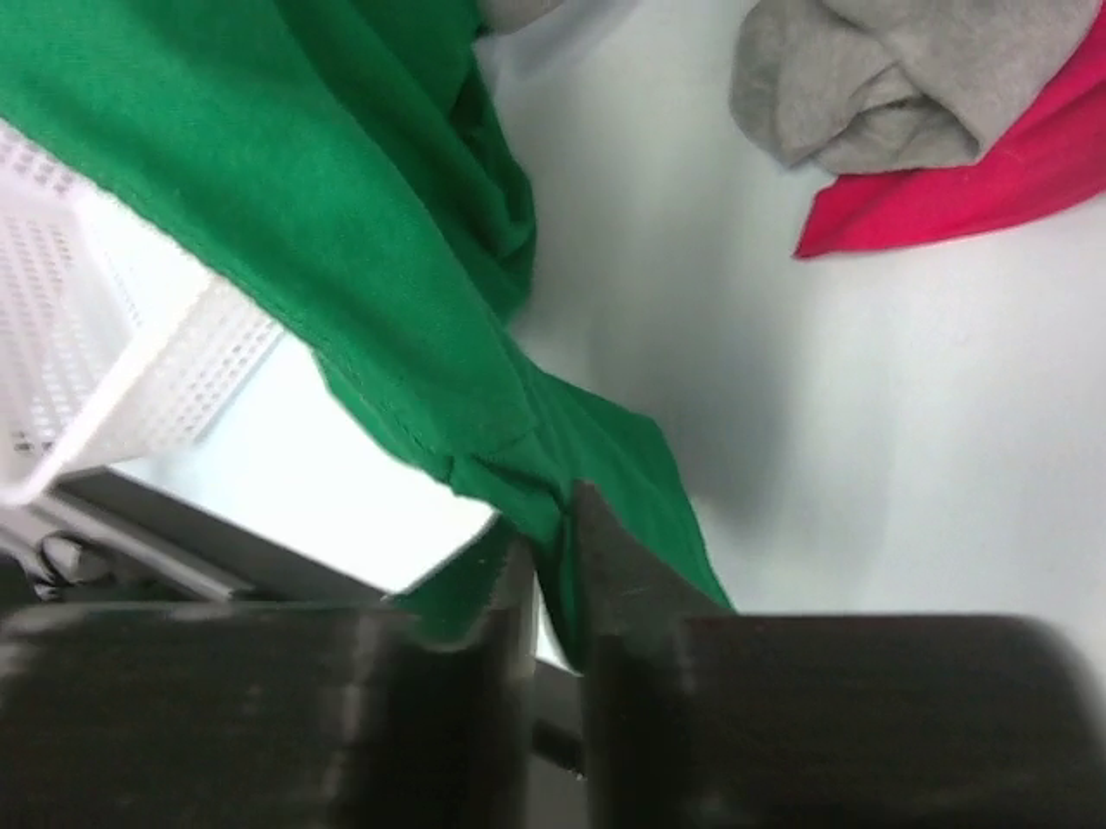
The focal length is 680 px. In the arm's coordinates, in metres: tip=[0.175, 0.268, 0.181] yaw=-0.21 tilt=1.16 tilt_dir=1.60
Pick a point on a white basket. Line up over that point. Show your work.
White basket: at (163, 341)
Spot straight below the gripper: (744, 527)
Error right in the picture ~ -0.254 m
Error up in the picture ~ 0.095 m
Picture right, in the arm's axes = (cos(yaw), sin(yaw)) = (cos(-0.21), sin(-0.21)) = (0.978, -0.208)
Picture up, in the arm's axes = (-sin(yaw), cos(yaw)) = (0.208, 0.978)
Move = error right * picture right + error up * picture up = -0.254 * (0.978, -0.208) + 0.095 * (0.208, 0.978) = (-0.229, 0.146) m
Target = tip + move = (0.175, 0.268) + (-0.229, 0.146) = (-0.054, 0.414) m
Distance to move = sqrt((-0.229)**2 + 0.146**2) = 0.272 m
Already lined up (within 0.02 m)? 0.272 >= 0.02, so no
